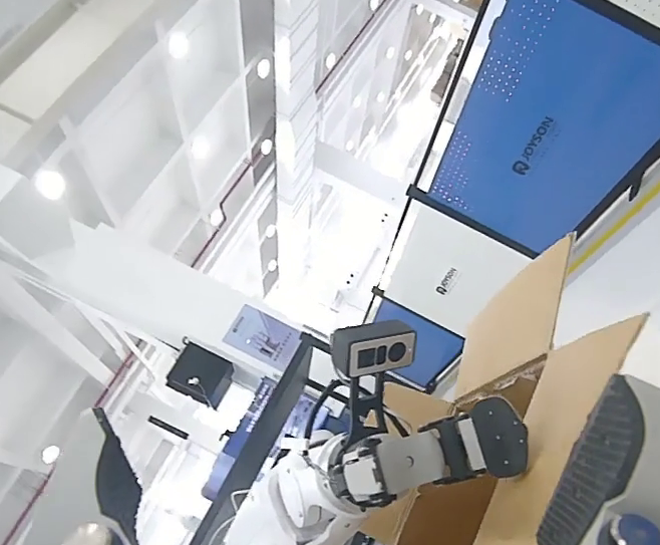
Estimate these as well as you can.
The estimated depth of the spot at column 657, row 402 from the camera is 79mm.
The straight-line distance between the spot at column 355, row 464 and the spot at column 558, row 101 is 2614mm.
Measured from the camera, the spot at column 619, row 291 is 2219mm away.
